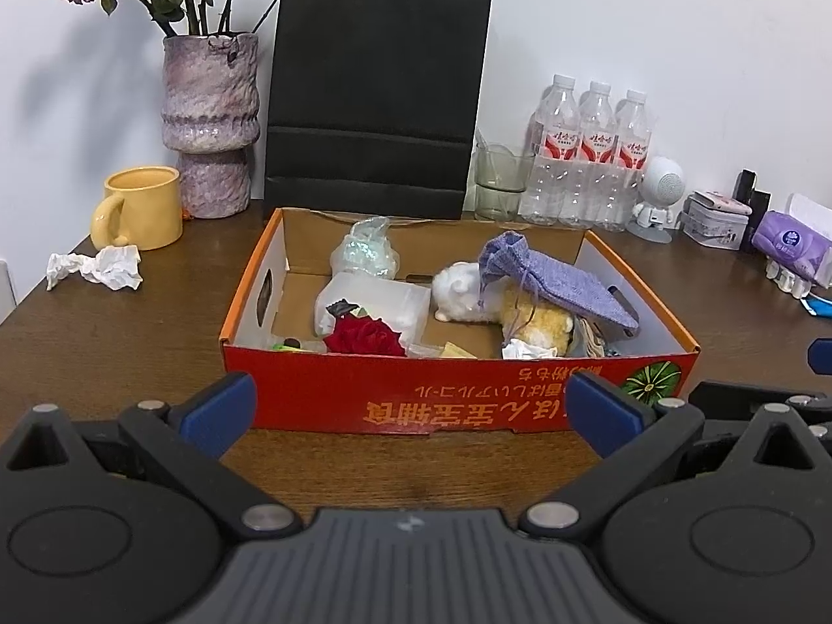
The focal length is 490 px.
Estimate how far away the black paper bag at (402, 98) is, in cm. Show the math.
Actual size ≈ 24.7 cm
Endpoints: (270, 84), (478, 107)
Size in the image = √((478 − 270)² + (107 − 84)²) = 209 px
Distance from the camera = focal length × actual size ÷ size in the image = 490 × 24.7 ÷ 209 = 57.9 cm
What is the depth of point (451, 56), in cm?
53.4
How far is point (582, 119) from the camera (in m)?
0.659
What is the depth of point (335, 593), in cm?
4.5
